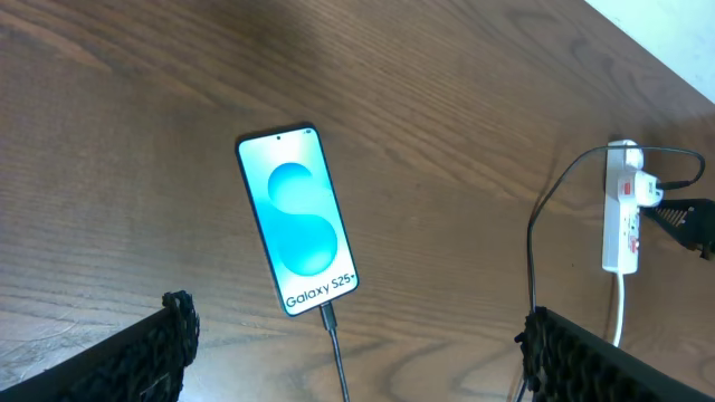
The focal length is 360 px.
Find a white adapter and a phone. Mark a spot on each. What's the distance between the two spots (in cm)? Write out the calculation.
White adapter: pixel (634, 193), depth ~ 51.1 cm
Phone: pixel (279, 152), depth ~ 31.1 cm
Difference in the image plane ~ 45.9 cm
Depth difference = 51.1 - 31.1 = 20.0 cm
Distance = sqrt(difference in the image plane**2 + depth difference**2) = sqrt(45.9**2 + 20.0**2) = 50.1 cm
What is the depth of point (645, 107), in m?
0.639
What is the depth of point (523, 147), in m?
0.476
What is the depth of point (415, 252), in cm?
38.5
